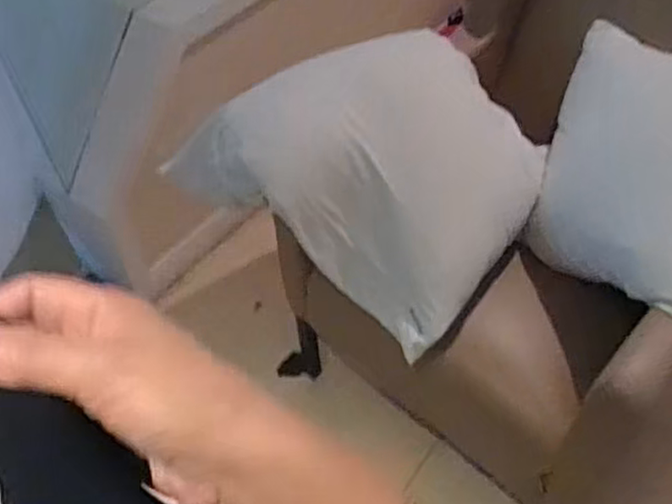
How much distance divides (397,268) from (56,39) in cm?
85.0

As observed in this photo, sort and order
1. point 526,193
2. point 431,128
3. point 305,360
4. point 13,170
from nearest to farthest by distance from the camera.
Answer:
point 431,128 → point 526,193 → point 13,170 → point 305,360

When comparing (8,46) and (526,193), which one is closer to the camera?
(526,193)

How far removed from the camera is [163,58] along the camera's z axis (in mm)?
1499

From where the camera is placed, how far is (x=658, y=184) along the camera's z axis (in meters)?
1.007

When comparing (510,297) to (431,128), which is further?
(510,297)

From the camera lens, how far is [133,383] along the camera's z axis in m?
0.224

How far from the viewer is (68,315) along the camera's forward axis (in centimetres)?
25.0

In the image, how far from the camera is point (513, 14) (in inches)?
49.34

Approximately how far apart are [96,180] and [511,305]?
98.8 cm

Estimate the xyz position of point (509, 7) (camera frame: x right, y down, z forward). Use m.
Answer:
(0.325, -0.458, 1.246)

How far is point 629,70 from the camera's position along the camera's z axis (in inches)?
39.74

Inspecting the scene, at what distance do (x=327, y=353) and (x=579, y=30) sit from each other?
0.848m

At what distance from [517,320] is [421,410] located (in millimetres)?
343

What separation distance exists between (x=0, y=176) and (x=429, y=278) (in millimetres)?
939

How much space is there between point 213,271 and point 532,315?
99.4cm

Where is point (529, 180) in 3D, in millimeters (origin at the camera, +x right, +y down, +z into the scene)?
(310, -115, 1070)

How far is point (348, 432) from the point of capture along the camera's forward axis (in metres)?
1.572

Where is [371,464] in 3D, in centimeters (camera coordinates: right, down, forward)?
(8.4, 49.8, 155.8)

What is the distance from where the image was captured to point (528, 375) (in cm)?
111.3

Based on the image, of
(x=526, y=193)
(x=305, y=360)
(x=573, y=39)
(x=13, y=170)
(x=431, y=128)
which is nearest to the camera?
(x=431, y=128)

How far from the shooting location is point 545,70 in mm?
1237

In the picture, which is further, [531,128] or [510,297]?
[531,128]
